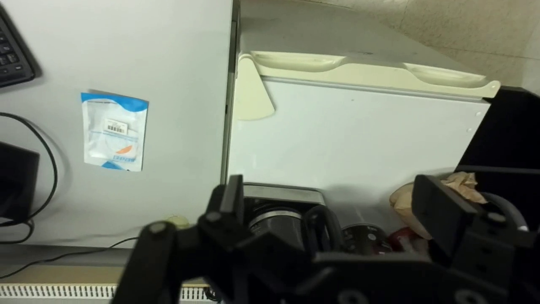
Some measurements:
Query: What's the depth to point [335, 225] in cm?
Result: about 56.0 cm
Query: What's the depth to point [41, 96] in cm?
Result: about 66.7 cm
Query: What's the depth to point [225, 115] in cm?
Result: about 71.6 cm
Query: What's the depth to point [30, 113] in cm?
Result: about 68.5 cm
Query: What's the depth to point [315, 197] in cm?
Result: about 64.2 cm
